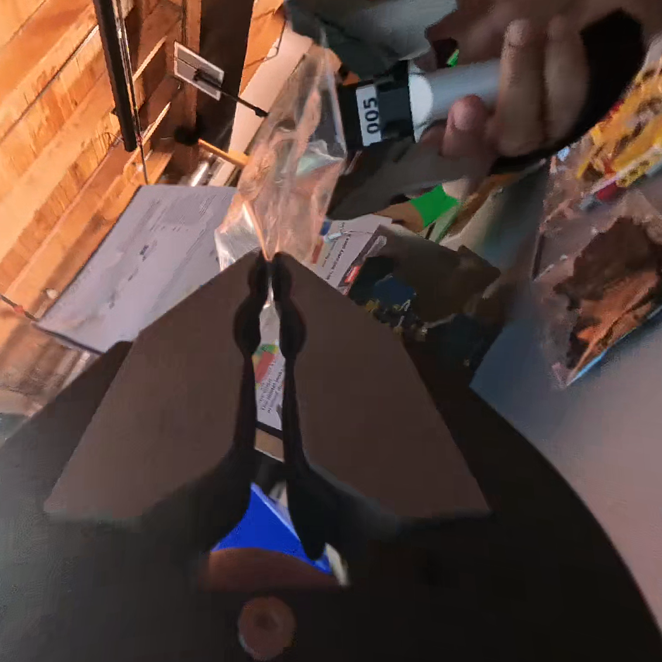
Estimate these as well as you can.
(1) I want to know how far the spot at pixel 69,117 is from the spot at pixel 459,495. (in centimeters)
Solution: Around 559.9 centimeters.
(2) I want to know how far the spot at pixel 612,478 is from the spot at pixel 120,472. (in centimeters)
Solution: Around 23.7 centimeters.
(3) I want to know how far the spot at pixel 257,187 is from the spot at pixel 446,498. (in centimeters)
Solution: Around 10.4 centimeters.
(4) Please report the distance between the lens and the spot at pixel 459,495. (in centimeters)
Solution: Its depth is about 7.2 centimeters.
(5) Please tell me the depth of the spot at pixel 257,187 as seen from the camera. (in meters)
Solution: 0.140 meters or so.
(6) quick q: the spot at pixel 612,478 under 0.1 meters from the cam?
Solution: No
